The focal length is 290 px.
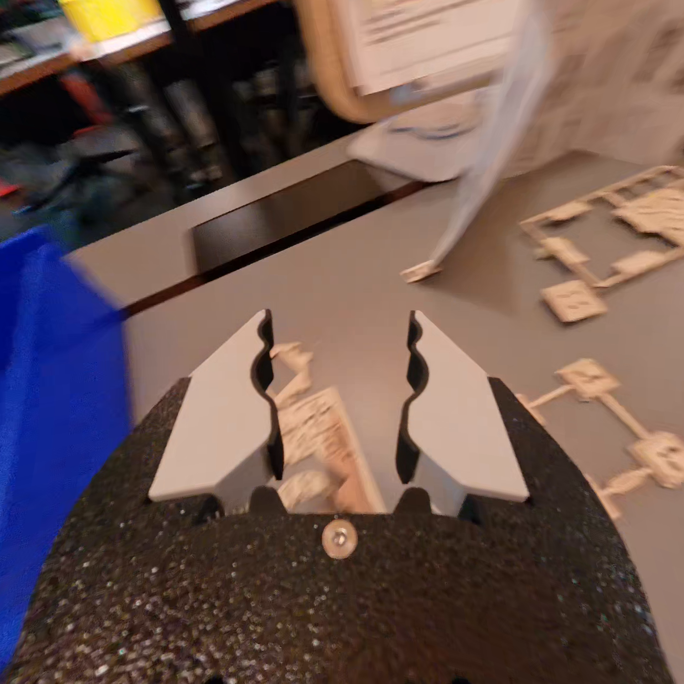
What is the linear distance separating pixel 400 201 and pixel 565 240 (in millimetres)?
171

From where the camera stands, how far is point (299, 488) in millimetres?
207

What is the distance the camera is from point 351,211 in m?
0.35

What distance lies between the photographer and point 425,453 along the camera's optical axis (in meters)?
0.07

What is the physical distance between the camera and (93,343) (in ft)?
0.84

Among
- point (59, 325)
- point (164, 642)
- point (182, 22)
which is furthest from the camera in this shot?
point (182, 22)

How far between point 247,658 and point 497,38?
374mm

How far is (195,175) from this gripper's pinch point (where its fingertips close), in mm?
2097

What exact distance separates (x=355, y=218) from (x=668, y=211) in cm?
29.5

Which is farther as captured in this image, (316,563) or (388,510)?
(388,510)

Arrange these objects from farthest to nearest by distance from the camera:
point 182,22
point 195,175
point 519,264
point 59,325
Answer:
point 195,175
point 182,22
point 519,264
point 59,325

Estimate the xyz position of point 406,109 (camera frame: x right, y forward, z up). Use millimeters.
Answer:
(60, 266, 216)

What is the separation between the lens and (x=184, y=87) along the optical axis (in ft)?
8.00

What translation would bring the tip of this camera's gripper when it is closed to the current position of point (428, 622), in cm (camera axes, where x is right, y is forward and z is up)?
(1.2, -11.1, -5.5)

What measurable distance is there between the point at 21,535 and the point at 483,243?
0.38 m

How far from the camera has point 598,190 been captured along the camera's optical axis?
291mm

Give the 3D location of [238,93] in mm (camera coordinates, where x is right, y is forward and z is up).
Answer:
(-535, 1490, 1290)

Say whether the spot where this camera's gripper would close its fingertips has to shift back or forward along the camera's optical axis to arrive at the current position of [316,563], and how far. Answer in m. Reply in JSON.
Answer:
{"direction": "back", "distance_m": 0.106}

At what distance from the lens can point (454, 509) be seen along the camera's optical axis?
0.213 ft

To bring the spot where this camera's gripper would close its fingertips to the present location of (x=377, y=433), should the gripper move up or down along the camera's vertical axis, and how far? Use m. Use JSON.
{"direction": "down", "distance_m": 0.083}

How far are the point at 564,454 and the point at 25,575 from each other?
0.739 ft

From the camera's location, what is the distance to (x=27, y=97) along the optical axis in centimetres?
105.1

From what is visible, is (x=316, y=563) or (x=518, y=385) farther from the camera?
(x=518, y=385)

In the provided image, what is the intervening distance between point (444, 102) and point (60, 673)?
0.55m

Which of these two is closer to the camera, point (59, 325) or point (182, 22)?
point (59, 325)

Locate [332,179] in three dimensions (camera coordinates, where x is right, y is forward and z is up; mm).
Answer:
(-13, 385, 219)

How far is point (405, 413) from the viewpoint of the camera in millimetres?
80
